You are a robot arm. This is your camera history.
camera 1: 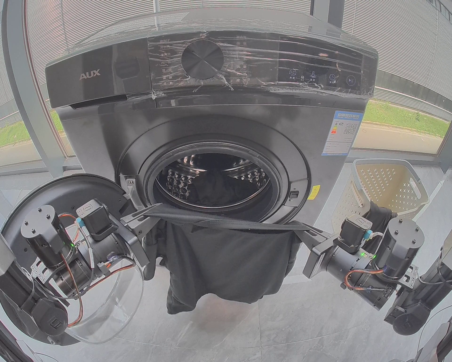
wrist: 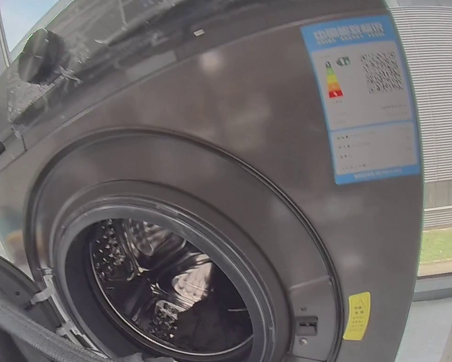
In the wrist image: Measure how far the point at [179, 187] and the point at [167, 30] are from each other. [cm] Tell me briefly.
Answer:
Approximately 12.8 cm.
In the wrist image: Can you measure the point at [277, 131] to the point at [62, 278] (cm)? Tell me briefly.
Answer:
Around 34.5 cm.
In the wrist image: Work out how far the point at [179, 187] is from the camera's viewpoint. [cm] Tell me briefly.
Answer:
It's 21.2 cm away.
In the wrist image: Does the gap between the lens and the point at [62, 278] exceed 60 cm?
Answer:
No.
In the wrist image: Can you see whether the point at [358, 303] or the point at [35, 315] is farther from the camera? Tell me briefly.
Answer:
It's the point at [35, 315].
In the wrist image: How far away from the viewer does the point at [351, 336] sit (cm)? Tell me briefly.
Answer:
Depth: 19.3 cm.
